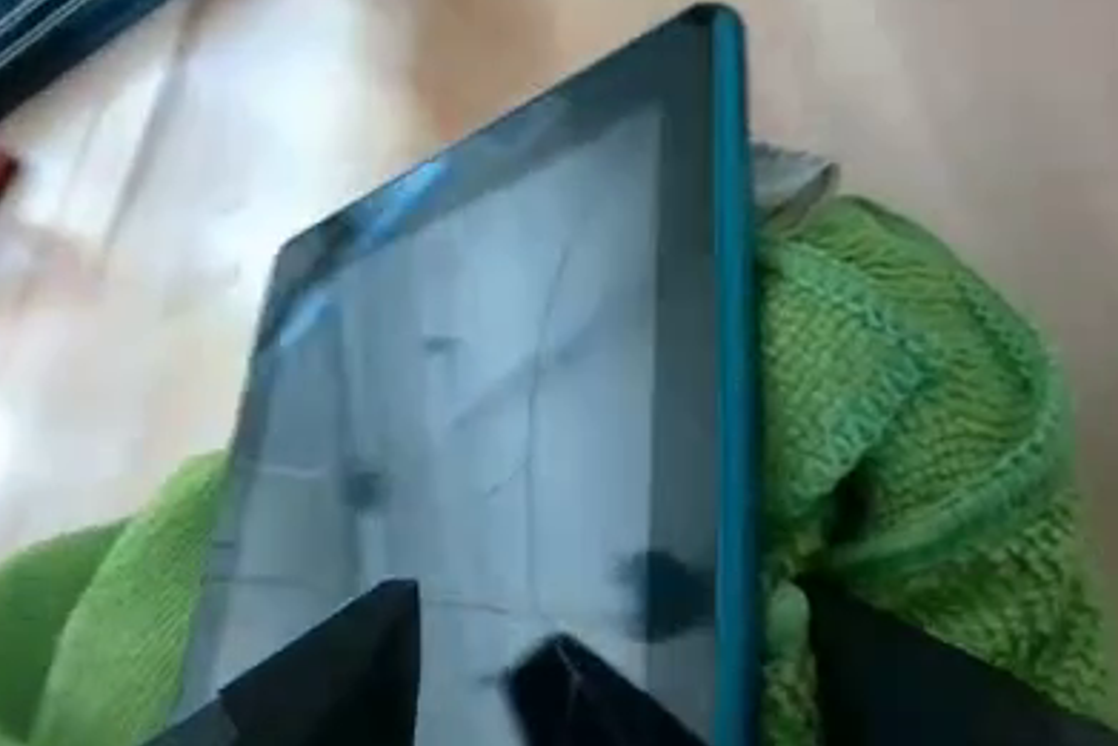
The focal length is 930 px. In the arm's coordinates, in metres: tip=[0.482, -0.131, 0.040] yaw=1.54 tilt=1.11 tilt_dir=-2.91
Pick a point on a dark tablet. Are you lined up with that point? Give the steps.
Dark tablet: pixel (484, 478)
Where the gripper would land if lowered vertically: (602, 620)
Gap right in the picture ≈ -0.014 m
Gap up in the picture ≈ 0.023 m
Picture right, in the arm's axes = (cos(yaw), sin(yaw)) = (cos(1.54), sin(1.54)) = (0.031, 1.000)
Picture up, in the arm's axes = (-sin(yaw), cos(yaw)) = (-1.000, 0.031)
Move = gap right · picture right + gap up · picture up = -0.014 · (0.031, 1.000) + 0.023 · (-1.000, 0.031) = (-0.023, -0.013) m
Goal = tip + move = (0.482, -0.131) + (-0.023, -0.013) = (0.459, -0.144) m
Length of the move = √((-0.023)² + (-0.013)²) = 0.026 m
Lined up (within 0.02 m)? 0.026 ≥ 0.02, so no
